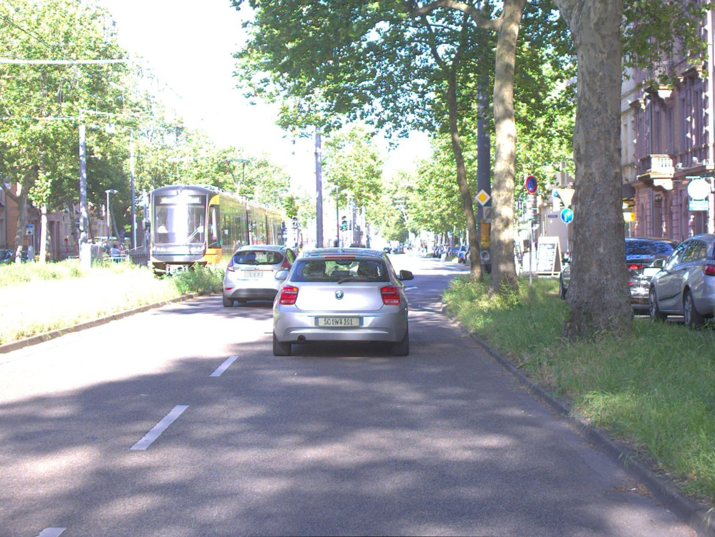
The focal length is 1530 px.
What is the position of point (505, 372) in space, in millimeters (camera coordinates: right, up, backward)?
(1734, -1212, -17945)

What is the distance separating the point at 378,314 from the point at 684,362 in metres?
5.11

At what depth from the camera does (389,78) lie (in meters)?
42.0

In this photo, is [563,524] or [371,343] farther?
[371,343]

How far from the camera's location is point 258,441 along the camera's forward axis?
465 inches

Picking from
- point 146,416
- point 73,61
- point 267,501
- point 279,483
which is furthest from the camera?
point 73,61

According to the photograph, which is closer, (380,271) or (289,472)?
(289,472)

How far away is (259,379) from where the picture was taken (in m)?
17.2

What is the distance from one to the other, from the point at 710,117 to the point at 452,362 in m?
44.3

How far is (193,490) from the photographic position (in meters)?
9.44

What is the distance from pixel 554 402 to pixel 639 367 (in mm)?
862

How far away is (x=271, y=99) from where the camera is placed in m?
63.5

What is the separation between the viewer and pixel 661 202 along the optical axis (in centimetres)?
7215

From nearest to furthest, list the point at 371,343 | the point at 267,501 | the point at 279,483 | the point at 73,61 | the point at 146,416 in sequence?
the point at 267,501 → the point at 279,483 → the point at 146,416 → the point at 371,343 → the point at 73,61

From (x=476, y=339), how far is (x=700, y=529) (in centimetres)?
1562

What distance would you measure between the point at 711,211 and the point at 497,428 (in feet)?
155

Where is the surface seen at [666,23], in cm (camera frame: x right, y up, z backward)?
(757, 595, -3738)

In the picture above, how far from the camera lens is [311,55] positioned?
39.1m

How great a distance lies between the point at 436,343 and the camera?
23.5 metres

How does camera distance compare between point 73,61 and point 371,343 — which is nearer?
point 371,343

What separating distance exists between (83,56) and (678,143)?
86.8ft

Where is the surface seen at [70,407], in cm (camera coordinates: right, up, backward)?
(-265, -128, -1419)

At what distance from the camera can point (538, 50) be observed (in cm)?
3811
